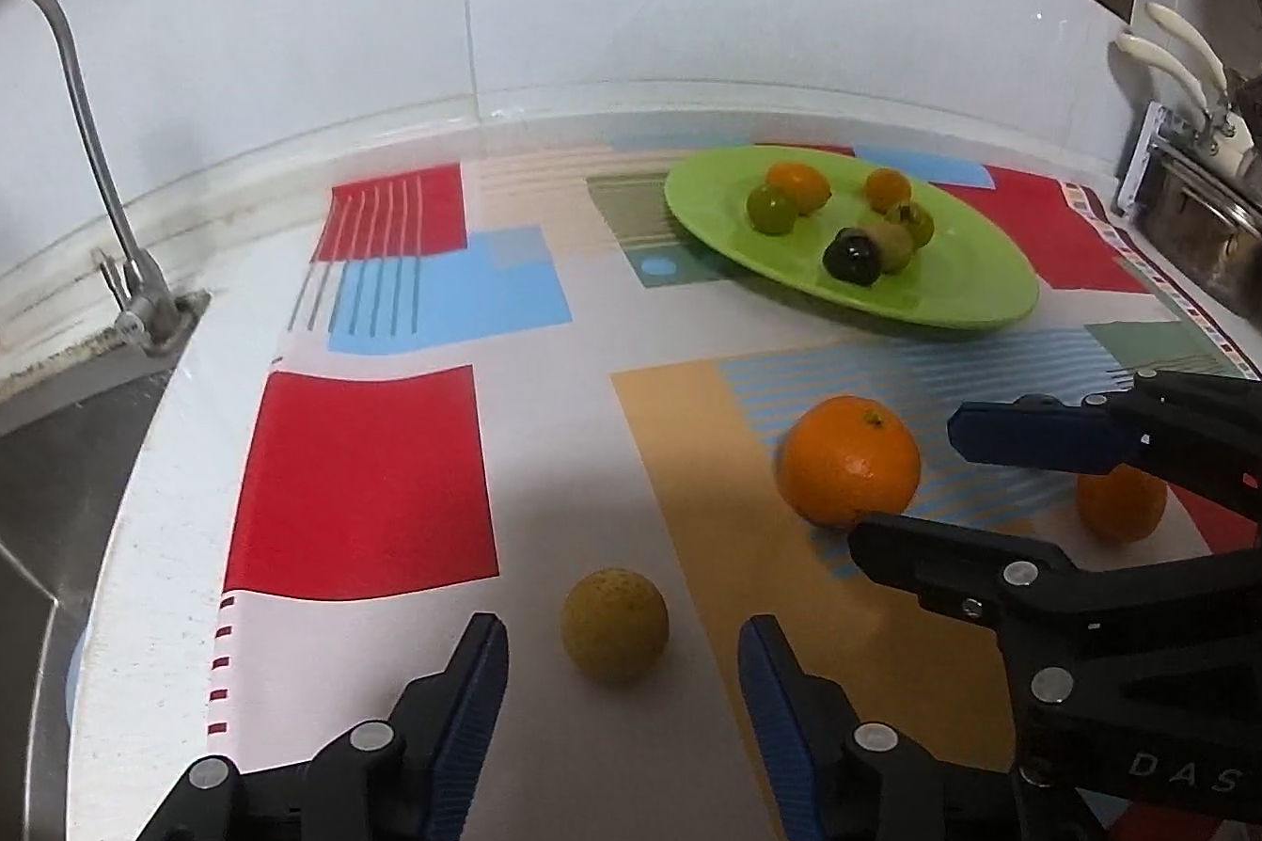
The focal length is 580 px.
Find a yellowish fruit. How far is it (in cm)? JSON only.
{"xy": [616, 625], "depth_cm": 12.6}
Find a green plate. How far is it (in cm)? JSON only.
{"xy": [966, 281], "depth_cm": 25.8}
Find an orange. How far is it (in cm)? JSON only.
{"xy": [851, 459], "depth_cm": 14.6}
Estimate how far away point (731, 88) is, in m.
0.339
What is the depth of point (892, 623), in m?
0.146
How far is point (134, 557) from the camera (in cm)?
15.5
